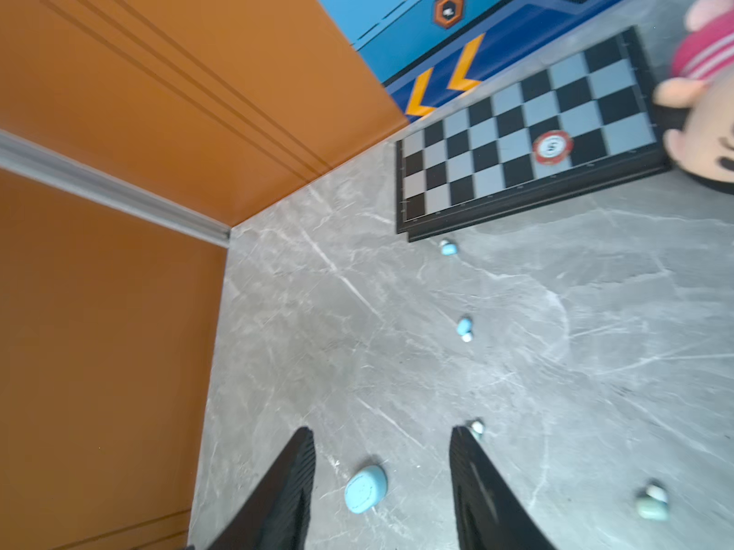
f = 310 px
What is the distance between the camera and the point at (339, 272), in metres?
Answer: 0.564
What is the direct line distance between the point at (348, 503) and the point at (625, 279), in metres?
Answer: 0.411
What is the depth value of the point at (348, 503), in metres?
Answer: 0.409
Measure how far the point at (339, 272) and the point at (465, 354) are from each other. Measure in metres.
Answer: 0.265
